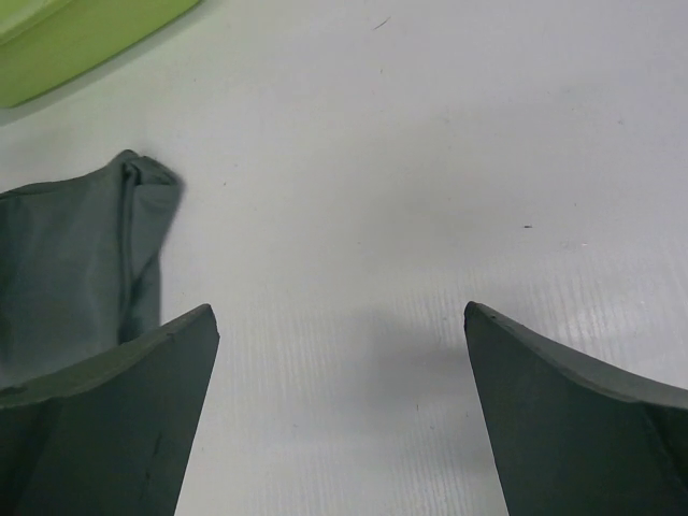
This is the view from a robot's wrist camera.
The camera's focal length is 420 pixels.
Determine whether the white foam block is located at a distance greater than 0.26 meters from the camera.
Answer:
Not in the image
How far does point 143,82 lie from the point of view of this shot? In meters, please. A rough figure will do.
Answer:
0.37
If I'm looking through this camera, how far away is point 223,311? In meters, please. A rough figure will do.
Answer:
0.30
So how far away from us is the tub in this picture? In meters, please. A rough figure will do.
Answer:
0.36
